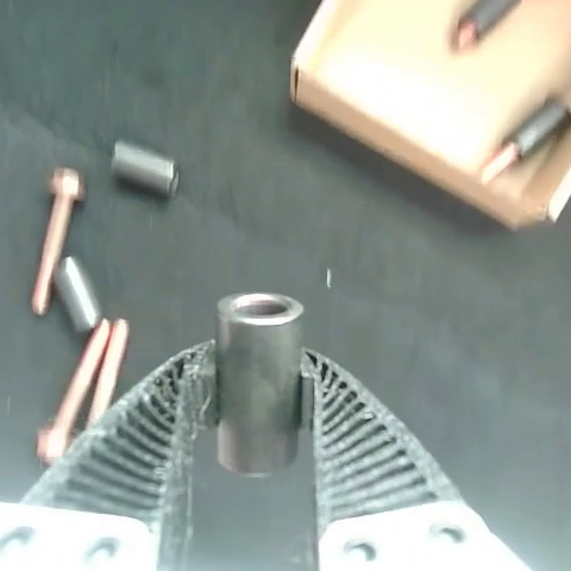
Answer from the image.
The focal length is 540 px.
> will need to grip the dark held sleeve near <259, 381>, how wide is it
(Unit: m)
0.019 m
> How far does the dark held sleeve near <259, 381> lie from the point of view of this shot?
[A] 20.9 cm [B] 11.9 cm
[B]
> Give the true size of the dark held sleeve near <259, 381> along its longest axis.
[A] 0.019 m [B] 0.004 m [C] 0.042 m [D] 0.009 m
[C]
